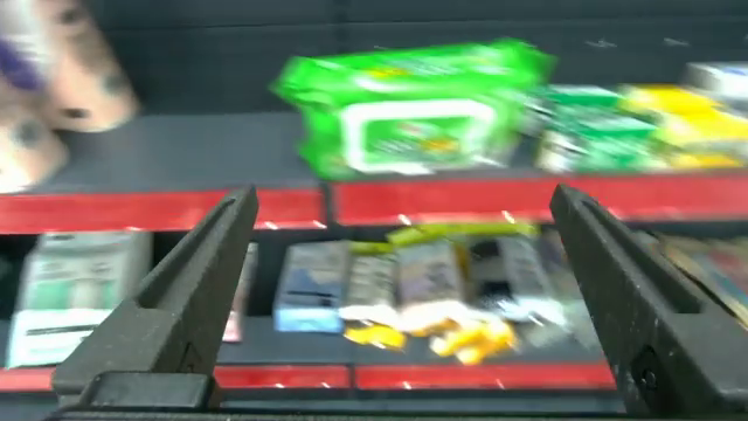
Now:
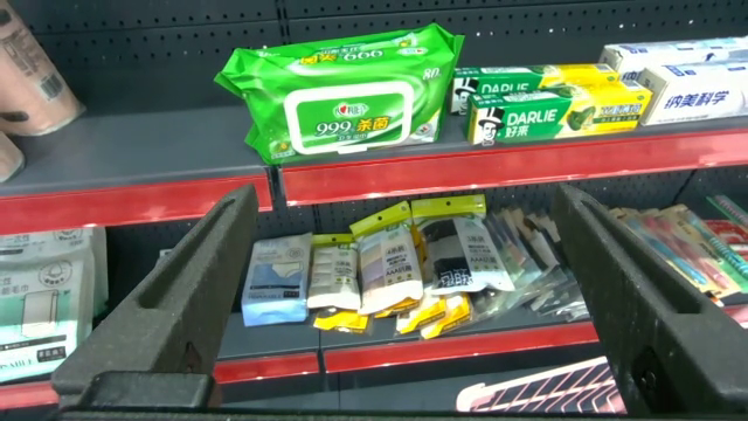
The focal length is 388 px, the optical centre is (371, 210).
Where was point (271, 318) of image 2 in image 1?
[305, 326]
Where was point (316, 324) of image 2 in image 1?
[350, 336]
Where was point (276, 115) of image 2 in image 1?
[335, 129]
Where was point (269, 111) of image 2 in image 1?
[328, 125]
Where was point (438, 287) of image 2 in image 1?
[480, 310]
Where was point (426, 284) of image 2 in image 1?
[468, 306]
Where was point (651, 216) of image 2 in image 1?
[720, 252]
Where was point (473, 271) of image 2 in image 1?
[517, 295]
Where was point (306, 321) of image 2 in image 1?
[341, 332]
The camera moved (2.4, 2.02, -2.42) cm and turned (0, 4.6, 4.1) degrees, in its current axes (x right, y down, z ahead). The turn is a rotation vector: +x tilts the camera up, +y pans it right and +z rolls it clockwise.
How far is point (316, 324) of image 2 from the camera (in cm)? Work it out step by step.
Same point in image 1: (350, 336)
Lens distortion: small
Corrected for the turn = (350, 336) rotated by (0, -4.6, -4.1) degrees = (328, 339)
Disparity in y = 339 − 324 = 15 px
Pixels from centre = 339 − 210 = 129 px
Depth = (focal length × move down − pixels from centre × move ahead) / disparity = (388 × 2.02 − 129 × (-2.42)) / 15 = (783.76 − (-312.18)) / 15 = 1095.94 / 15 = 73.1 cm
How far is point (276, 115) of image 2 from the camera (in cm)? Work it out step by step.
Same point in image 1: (335, 129)
Lens distortion: small
Corrected for the turn = (335, 129) rotated by (0, -4.6, -4.1) degrees = (298, 132)
Disparity in x = 298 − 276 = 22 px
Pixels from centre = 298 − 371 = -73 px
Depth = (focal length × move right − pixels from centre × move ahead) / disparity = (388 × 2.4 − (-73) × (-2.42)) / 22 = (931.2 − 176.66) / 22 = 754.54 / 22 = 34.3 cm
